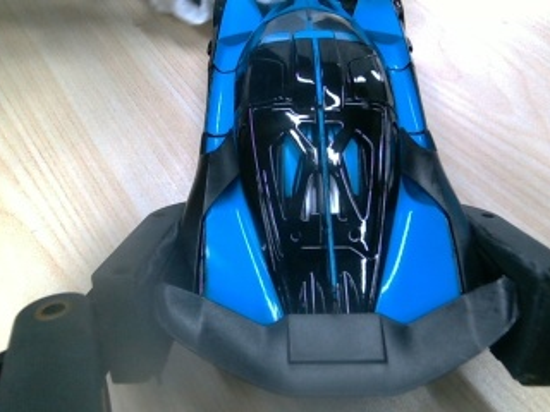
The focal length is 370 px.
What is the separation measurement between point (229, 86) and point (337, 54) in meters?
0.033

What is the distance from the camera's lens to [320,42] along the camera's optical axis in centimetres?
10.1

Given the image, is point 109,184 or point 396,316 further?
point 109,184

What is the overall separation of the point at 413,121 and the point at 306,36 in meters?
0.037

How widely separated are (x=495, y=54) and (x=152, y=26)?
0.147 meters

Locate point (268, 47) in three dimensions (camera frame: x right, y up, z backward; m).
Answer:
(-0.002, 0.043, -0.101)

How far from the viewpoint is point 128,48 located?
15.8 cm

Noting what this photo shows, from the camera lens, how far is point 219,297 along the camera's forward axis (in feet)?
0.216

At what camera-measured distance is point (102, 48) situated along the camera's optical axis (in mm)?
159

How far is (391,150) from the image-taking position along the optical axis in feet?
0.267

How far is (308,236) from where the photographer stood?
7.0cm

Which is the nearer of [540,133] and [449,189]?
[449,189]

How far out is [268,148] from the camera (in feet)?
0.260

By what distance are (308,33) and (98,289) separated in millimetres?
81

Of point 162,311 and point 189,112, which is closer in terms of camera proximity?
point 162,311

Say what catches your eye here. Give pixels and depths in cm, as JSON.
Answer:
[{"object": "car", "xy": [318, 172], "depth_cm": 7.4}]

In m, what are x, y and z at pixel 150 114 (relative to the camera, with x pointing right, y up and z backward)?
(-0.046, 0.034, -0.138)

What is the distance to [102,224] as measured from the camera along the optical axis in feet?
0.380
